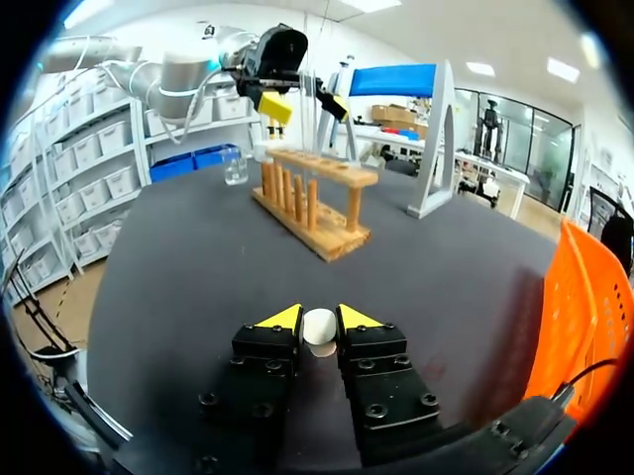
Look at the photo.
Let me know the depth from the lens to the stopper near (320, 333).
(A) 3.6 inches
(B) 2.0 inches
(A)
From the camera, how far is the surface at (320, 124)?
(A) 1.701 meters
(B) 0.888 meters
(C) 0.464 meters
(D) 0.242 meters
(C)
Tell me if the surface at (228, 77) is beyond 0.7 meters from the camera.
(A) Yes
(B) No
(A)
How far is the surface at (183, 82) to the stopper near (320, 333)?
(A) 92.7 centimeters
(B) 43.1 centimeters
(B)
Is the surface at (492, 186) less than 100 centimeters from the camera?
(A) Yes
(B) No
(B)
